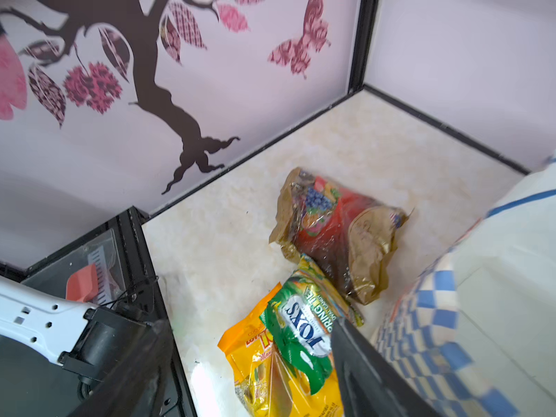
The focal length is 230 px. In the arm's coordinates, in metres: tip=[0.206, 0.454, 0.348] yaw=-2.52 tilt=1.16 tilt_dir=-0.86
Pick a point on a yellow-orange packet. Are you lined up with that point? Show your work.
Yellow-orange packet: at (272, 390)
Where the gripper would land if lowered straight down: (291, 383)
Gap right in the image ≈ -0.025 m
Gap up in the image ≈ -0.006 m
Image right, in the arm's axes = (cos(yaw), sin(yaw)) = (cos(-2.52), sin(-2.52)) = (-0.813, -0.582)
Image up, in the arm's axes = (-sin(yaw), cos(yaw)) = (0.582, -0.813)
Move = gap right × image right + gap up × image up = -0.025 × (-0.813, -0.582) + (-0.006) × (0.582, -0.813) = (0.017, 0.019) m
Target = tip + move = (0.206, 0.454) + (0.017, 0.019) = (0.223, 0.473) m
Length of the move = √(0.017² + 0.019²) = 0.025 m
Lined up (within 0.02 m)? 0.025 ≥ 0.02, so no
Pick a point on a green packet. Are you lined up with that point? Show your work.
Green packet: at (305, 307)
Where the gripper would land if lowered straight down: (291, 383)
Gap right in the image ≈ 0.028 m
Gap up in the image ≈ 0.075 m
Image right, in the arm's axes = (cos(yaw), sin(yaw)) = (cos(-2.52), sin(-2.52)) = (-0.813, -0.582)
Image up, in the arm's axes = (-sin(yaw), cos(yaw)) = (0.582, -0.813)
Move = gap right × image right + gap up × image up = 0.028 × (-0.813, -0.582) + 0.075 × (0.582, -0.813) = (0.021, -0.077) m
Target = tip + move = (0.206, 0.454) + (0.021, -0.077) = (0.227, 0.377) m
Length of the move = √(0.021² + (-0.077)²) = 0.080 m
Lined up (within 0.02 m)? 0.080 ≥ 0.02, so no
